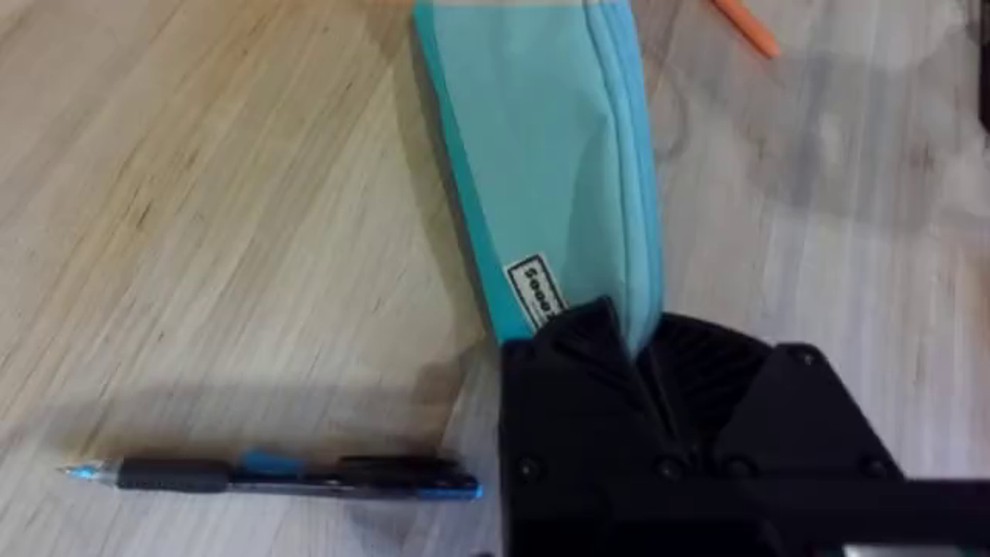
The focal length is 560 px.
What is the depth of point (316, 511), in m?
0.21
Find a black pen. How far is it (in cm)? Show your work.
Location: (424, 478)
Edge pixels: (62, 471), (475, 479)
Size in the image = √((475 − 62)² + (479 − 471)²) = 413 px
Actual size ≈ 14.7 cm
Depth = focal length × actual size ÷ size in the image = 560 × 14.7 ÷ 413 = 19.9 cm
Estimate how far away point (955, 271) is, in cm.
36.5
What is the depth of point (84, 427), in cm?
20.1
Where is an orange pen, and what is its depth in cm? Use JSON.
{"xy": [758, 33], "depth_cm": 36.6}
